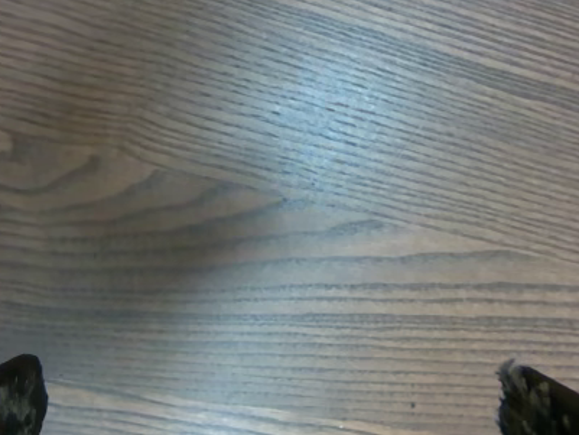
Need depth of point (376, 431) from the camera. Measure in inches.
11 in.
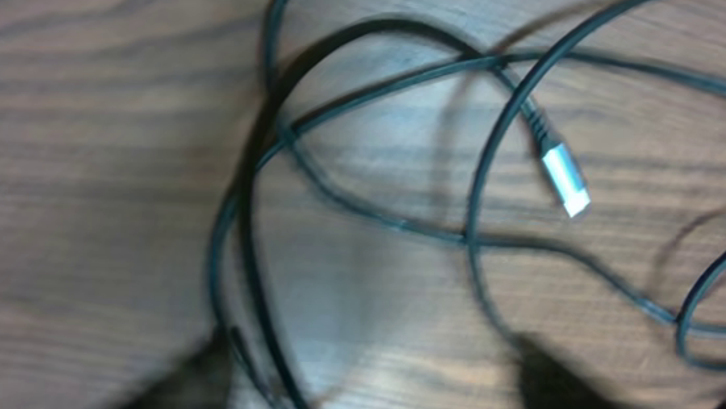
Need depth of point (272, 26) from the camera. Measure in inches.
6 in.
